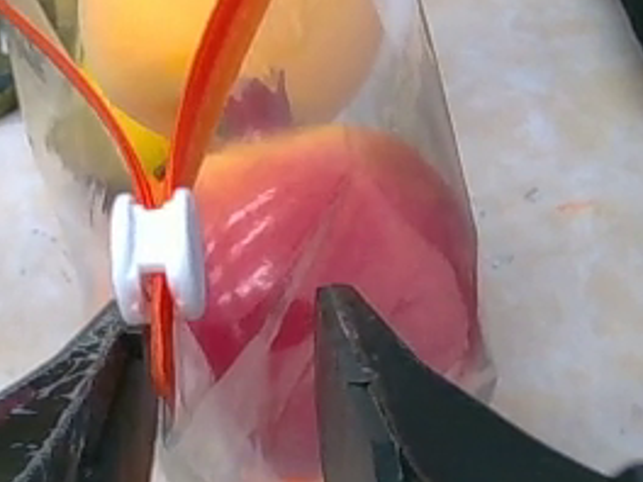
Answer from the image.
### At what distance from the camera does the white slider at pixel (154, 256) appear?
13.2 cm

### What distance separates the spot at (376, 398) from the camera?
10.0 cm

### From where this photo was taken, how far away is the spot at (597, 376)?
36.9 cm

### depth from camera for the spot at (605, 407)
36.1 cm

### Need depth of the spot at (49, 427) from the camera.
8.9 cm

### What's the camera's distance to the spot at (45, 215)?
42.4 cm

